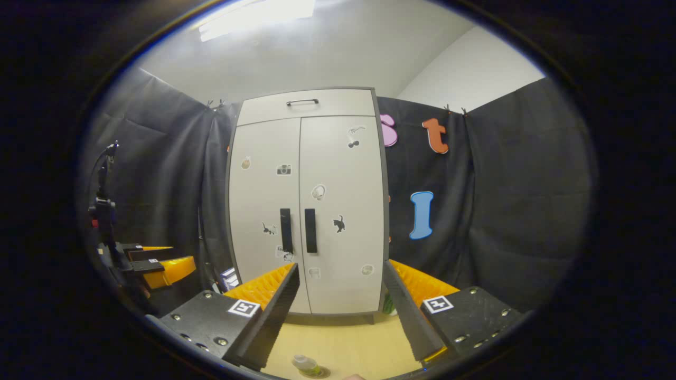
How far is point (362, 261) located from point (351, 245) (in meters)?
0.074

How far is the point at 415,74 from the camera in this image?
4.879 ft

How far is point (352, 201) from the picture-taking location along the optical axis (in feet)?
1.701

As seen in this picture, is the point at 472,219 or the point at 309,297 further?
the point at 472,219

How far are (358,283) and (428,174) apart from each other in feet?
2.570

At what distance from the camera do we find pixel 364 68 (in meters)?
1.541

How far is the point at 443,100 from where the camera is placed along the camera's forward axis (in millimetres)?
1158

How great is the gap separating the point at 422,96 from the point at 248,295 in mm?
2199

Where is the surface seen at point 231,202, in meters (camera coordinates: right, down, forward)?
(-0.368, 0.032, 0.501)

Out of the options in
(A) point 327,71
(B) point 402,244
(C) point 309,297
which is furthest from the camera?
(A) point 327,71

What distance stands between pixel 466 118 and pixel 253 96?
1.444 m

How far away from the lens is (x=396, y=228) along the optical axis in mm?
894

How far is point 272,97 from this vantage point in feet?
1.756

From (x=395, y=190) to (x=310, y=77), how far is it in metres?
1.963

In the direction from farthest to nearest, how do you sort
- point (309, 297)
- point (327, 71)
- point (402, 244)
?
point (327, 71)
point (402, 244)
point (309, 297)

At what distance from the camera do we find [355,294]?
0.498 metres

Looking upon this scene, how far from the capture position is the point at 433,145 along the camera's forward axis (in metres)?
0.916

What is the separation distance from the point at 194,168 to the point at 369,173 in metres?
0.986

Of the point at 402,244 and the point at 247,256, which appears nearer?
the point at 247,256

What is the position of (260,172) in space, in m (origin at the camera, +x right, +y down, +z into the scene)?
(-0.262, -0.081, 0.520)

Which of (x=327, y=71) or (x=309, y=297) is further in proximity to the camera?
(x=327, y=71)

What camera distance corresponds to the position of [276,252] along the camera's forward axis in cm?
50.9

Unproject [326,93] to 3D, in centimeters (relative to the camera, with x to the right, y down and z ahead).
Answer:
(-4.6, -44.0, 54.4)
